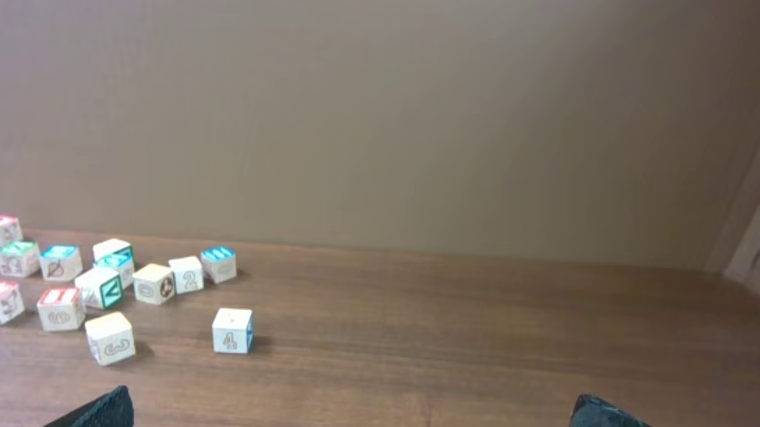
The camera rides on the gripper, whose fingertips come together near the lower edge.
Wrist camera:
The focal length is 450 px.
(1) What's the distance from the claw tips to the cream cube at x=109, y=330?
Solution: About 354 millimeters.
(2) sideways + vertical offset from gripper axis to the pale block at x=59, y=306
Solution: Left by 271 millimeters; down by 148 millimeters.
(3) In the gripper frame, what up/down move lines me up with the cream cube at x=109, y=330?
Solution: Down by 149 millimeters.
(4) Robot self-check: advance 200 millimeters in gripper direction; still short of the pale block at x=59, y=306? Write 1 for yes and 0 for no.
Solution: 1
